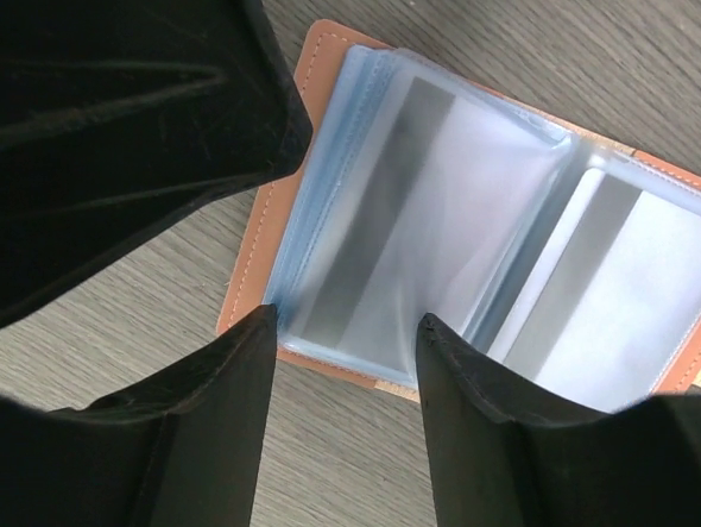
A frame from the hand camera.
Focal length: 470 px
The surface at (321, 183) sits 5 in from the camera.
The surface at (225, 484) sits 3 in from the camera.
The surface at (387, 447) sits 7 in from the camera.
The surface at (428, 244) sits 6 in from the camera.
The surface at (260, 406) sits 5 in from the camera.
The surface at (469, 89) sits 5 in from the camera.
